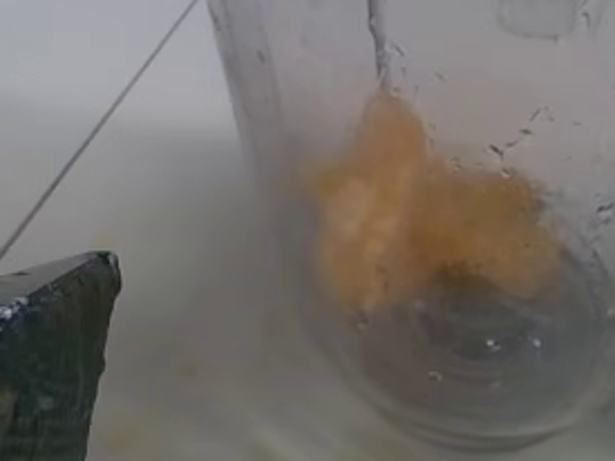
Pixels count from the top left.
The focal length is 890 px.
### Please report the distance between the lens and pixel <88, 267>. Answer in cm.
about 9.6 cm

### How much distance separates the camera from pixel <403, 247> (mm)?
about 195 mm

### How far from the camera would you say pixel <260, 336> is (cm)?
about 25.5 cm

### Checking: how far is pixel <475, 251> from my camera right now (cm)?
about 18.7 cm

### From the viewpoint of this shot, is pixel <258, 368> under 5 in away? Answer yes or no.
no

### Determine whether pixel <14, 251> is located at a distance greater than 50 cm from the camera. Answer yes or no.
no

